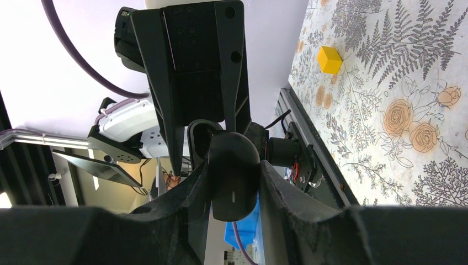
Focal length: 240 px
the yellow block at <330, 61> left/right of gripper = right
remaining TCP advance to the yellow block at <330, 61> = 25.8cm
